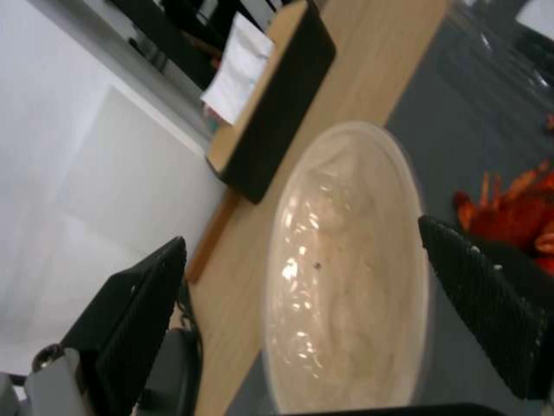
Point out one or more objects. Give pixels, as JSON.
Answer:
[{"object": "bowl", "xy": [345, 271]}]

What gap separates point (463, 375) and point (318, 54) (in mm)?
365

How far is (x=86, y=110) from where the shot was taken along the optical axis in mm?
410

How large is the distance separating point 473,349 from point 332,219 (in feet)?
0.456

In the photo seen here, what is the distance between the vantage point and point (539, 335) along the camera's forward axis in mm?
65

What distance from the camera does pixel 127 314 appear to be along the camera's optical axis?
7.8 centimetres

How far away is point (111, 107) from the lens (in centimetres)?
42.1

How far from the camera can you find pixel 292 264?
0.298 meters

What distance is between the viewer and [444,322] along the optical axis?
21.9 centimetres

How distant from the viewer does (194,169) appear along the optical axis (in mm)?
504

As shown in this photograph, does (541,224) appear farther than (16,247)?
No

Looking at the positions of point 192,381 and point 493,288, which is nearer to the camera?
point 493,288

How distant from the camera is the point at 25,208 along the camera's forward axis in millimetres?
418

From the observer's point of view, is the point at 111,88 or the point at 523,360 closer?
the point at 523,360

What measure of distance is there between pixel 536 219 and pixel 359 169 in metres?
0.126

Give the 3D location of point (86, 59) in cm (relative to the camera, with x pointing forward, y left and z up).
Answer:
(38.9, 26.5, 15.9)

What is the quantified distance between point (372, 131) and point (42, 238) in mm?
504

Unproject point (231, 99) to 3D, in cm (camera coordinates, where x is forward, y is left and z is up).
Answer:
(46.2, 7.3, 13.7)
